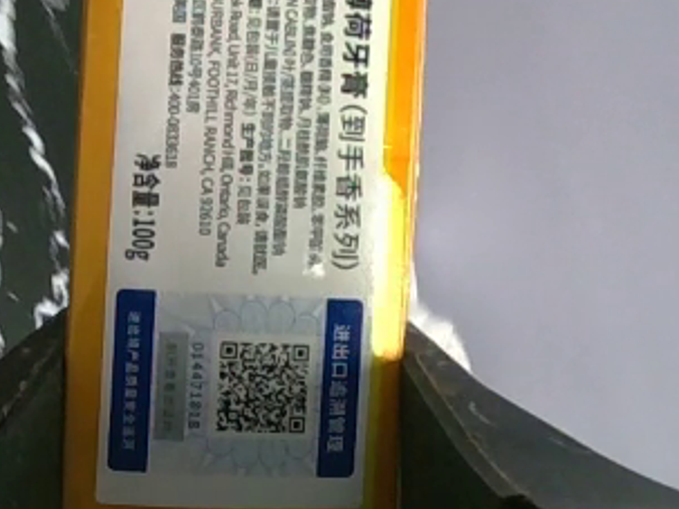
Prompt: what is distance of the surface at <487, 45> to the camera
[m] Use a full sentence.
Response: The z-distance from the camera to the surface at <487, 45> is 0.714 m.

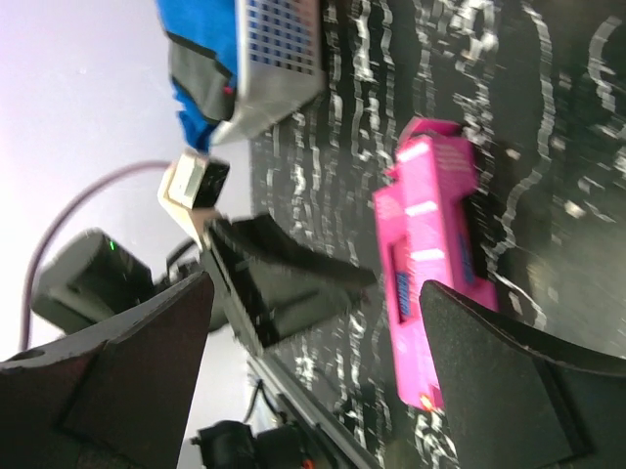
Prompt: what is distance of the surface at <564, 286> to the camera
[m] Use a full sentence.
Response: The z-distance from the camera to the surface at <564, 286> is 0.202 m.

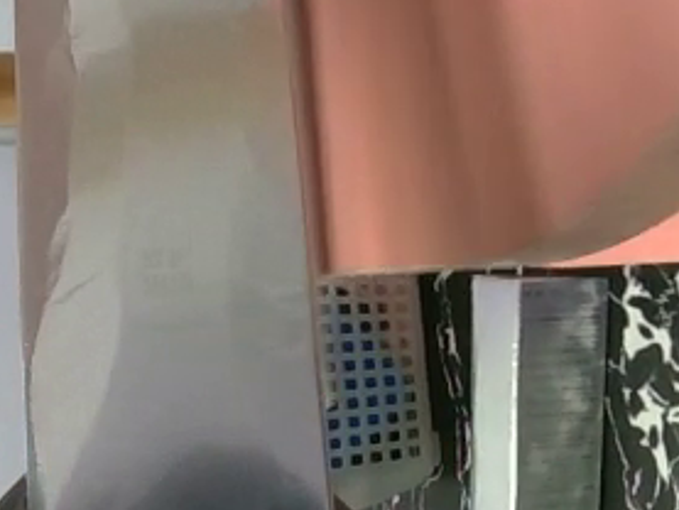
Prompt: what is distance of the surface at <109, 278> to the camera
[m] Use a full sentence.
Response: The z-distance from the camera to the surface at <109, 278> is 0.118 m.

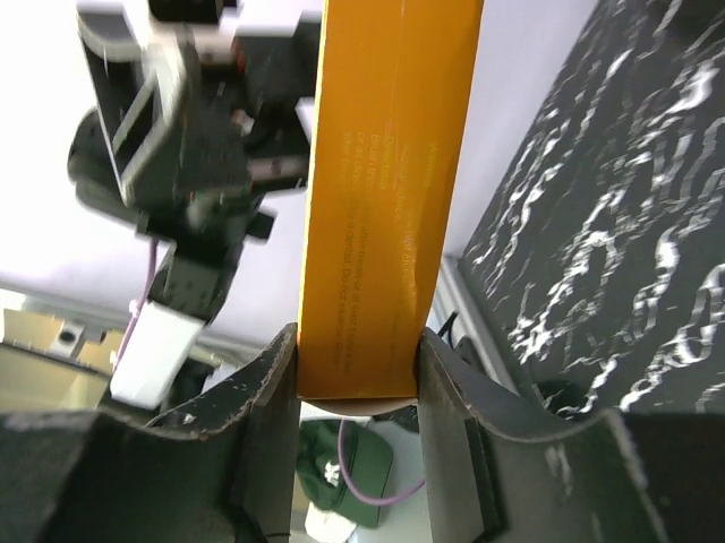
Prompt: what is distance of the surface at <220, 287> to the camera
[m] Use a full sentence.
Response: The z-distance from the camera to the surface at <220, 287> is 0.346 m.

